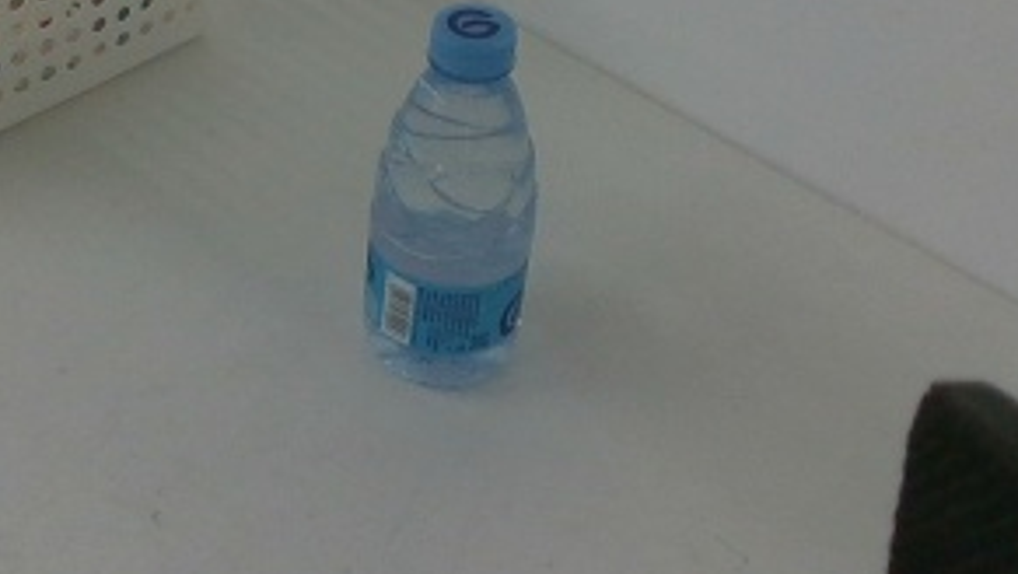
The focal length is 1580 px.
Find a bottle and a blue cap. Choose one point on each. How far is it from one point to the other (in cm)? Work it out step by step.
Bottle: pixel (456, 173), depth ~ 57.8 cm
Blue cap: pixel (474, 29), depth ~ 56.3 cm
Offset in the image plane ~ 5.2 cm
Depth offset = 57.8 - 56.3 = 1.5 cm
Distance = sqrt(offset in the image plane**2 + depth offset**2) = sqrt(5.2**2 + 1.5**2) = 5.4 cm
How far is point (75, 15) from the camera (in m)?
0.760
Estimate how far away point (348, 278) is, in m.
0.690
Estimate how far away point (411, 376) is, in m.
0.636
